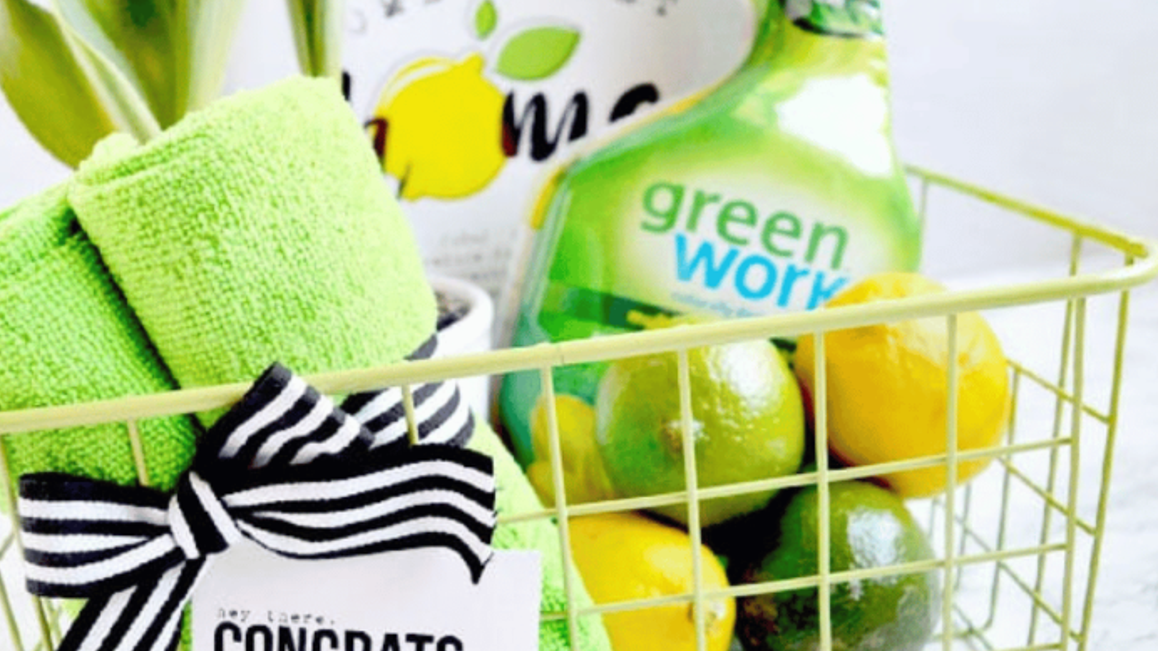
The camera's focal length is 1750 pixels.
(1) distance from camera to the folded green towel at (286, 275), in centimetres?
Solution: 42.9 centimetres.
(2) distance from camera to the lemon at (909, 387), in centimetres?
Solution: 49.5 centimetres.
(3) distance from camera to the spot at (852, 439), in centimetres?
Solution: 50.5 centimetres.
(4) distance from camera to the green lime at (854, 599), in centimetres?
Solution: 49.0 centimetres.
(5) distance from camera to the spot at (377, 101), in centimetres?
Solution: 71.2 centimetres.
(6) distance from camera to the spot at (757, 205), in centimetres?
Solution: 62.1 centimetres.
